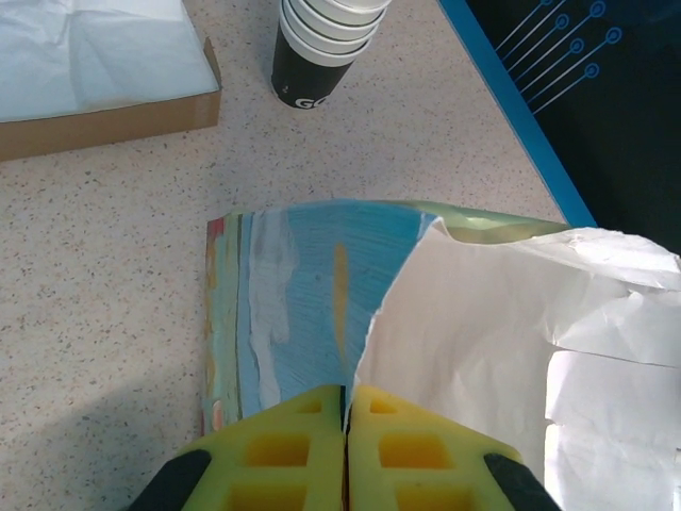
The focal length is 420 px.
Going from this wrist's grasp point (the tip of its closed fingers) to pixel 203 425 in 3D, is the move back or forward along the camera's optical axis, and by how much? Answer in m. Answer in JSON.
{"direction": "forward", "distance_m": 0.251}

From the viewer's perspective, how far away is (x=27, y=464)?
301mm

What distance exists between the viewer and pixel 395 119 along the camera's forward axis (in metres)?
0.501

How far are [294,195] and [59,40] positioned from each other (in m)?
0.239

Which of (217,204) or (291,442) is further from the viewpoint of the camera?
(217,204)

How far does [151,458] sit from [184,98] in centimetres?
30.0

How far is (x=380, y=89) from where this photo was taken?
50.5 centimetres

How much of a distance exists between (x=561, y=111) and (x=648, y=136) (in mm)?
114

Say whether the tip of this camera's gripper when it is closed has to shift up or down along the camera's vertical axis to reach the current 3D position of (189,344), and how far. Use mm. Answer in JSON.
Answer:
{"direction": "down", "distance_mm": 44}

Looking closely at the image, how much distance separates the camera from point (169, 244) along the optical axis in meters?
0.375

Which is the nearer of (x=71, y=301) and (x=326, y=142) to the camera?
(x=71, y=301)

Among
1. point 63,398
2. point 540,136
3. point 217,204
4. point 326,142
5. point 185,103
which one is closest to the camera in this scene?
point 63,398

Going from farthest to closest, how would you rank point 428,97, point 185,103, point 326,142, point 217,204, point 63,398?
1. point 428,97
2. point 326,142
3. point 217,204
4. point 185,103
5. point 63,398

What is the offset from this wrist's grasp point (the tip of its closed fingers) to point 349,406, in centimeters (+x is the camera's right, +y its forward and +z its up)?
(0.0, -1.9, 0.7)

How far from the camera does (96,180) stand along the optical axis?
368mm

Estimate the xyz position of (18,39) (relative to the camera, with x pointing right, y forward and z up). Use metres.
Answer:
(-0.262, 0.335, 0.175)

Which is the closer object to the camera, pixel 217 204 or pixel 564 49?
pixel 217 204

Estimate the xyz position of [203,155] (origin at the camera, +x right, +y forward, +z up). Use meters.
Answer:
(-0.135, 0.408, 0.098)

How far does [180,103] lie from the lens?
363 millimetres

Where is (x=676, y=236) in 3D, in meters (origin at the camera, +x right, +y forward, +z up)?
(0.418, 0.510, 0.022)

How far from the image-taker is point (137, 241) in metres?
0.367

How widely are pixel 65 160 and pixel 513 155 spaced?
1.690 feet

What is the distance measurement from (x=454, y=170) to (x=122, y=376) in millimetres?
418

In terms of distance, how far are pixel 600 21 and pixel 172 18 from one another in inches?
18.87

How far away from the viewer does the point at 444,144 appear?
0.518 m

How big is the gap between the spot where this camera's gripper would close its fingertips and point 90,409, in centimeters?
31.6

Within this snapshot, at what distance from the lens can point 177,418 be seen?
34.1 centimetres
